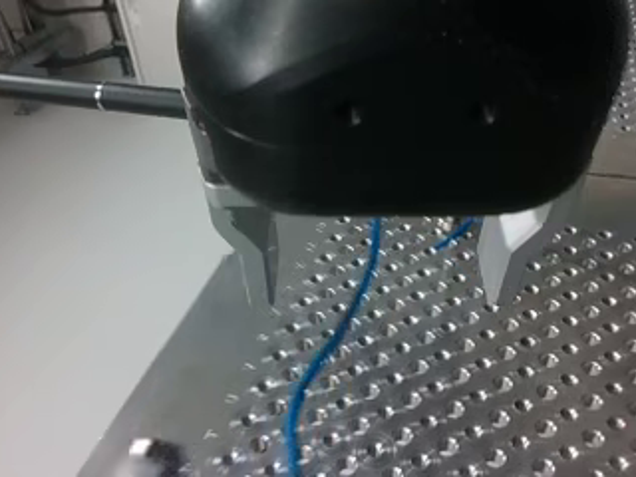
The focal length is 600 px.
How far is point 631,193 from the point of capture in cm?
40.0

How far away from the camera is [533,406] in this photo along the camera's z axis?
27.5 cm

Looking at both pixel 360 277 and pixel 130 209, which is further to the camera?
pixel 130 209

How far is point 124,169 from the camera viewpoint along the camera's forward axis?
1770 mm

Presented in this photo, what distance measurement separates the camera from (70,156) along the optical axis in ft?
6.08

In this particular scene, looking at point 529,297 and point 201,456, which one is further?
point 529,297

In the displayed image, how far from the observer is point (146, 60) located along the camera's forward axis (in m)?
1.92

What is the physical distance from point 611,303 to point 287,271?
183 mm

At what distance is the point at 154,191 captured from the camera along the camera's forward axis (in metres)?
1.67

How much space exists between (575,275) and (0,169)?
184.6 centimetres

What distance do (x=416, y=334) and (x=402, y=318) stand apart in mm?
14

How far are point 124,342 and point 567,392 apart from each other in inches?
44.30

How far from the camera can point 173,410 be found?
28.7cm

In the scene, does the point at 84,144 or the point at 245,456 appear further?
the point at 84,144

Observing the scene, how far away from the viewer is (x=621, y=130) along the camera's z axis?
46.6 centimetres

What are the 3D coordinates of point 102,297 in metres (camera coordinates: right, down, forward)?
(-0.486, 0.133, 1.376)

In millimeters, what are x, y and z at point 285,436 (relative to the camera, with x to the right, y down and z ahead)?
(-15, 88, 267)
